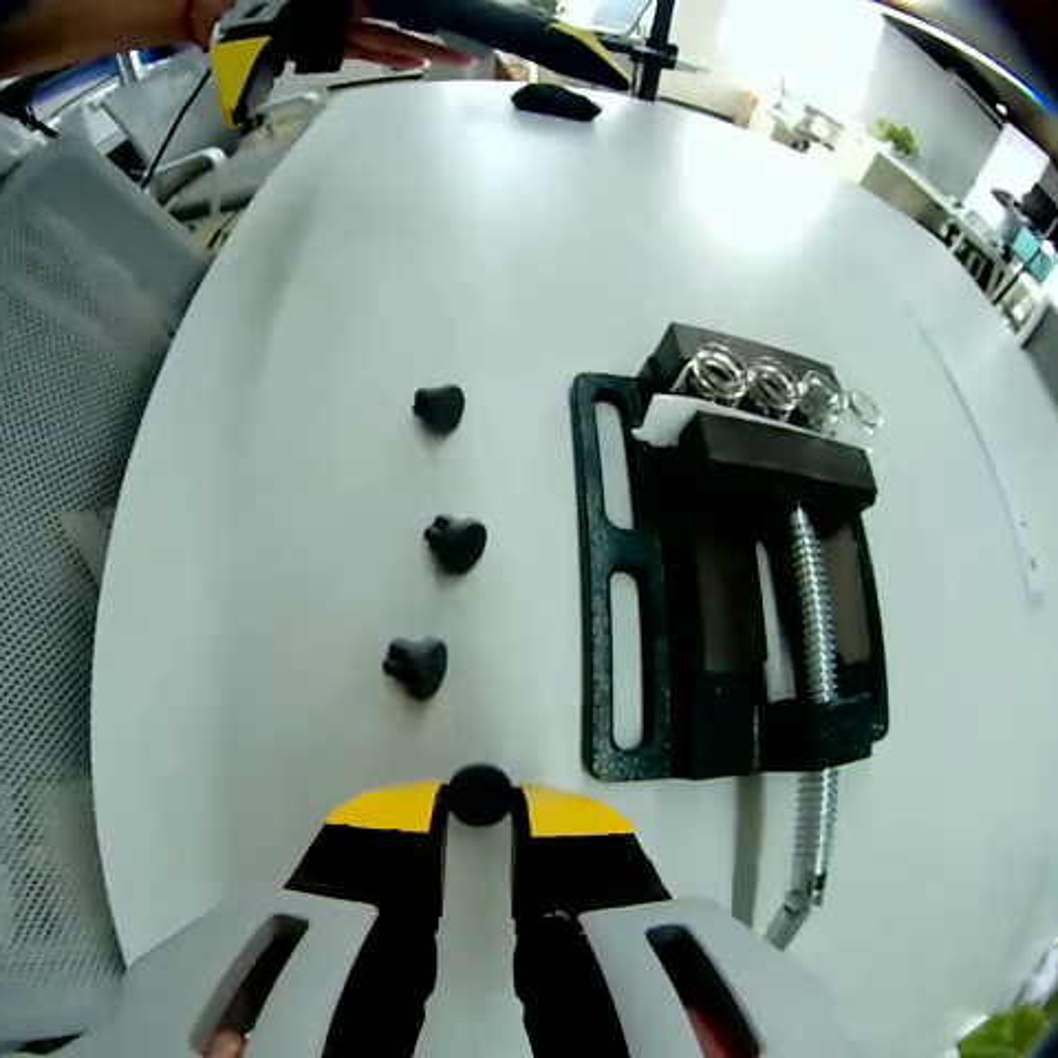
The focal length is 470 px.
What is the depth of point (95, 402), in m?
0.172
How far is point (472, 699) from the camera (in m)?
0.141
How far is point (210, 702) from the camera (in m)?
0.139
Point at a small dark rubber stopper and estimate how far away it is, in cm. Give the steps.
Location: (413, 662)
Endpoints: (384, 668), (446, 668)
Apparent size = 446 - 384 = 62 px
Actual size: about 1.8 cm
Depth = focal length * actual size / apparent size = 470 * 1.8 / 62 = 13.6 cm
